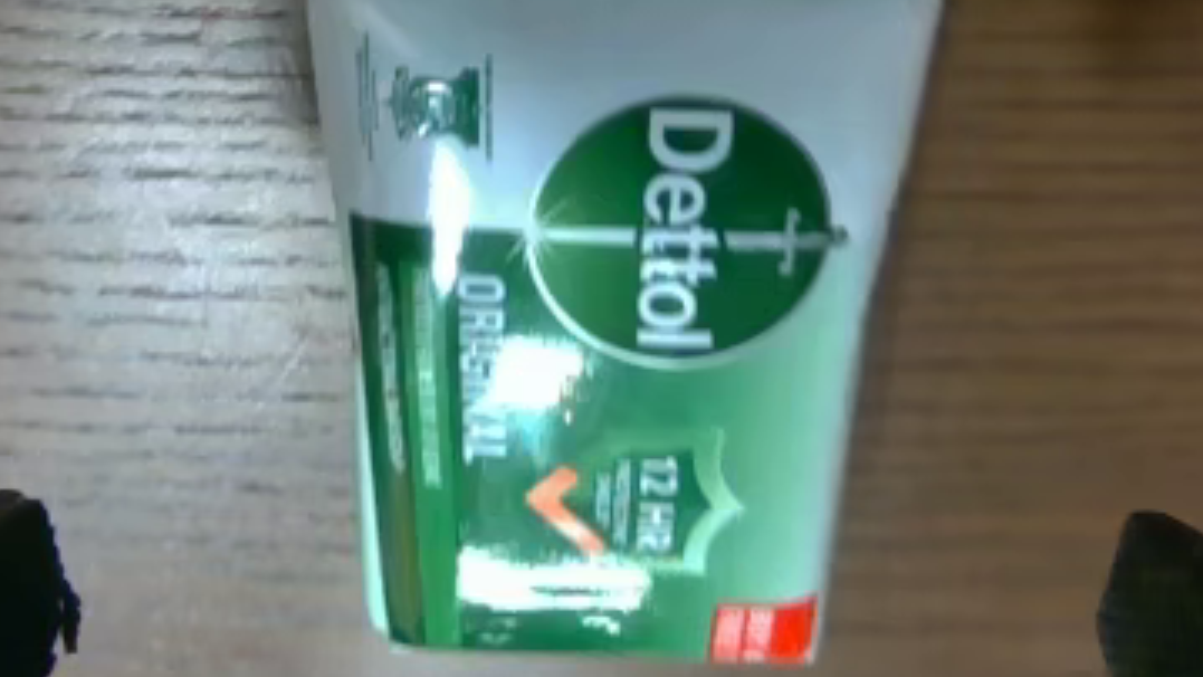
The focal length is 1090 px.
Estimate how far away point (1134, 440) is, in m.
0.147
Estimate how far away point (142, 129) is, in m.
0.127
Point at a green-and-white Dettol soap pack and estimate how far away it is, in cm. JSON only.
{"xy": [624, 65], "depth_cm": 9.2}
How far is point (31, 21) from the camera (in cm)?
12.1
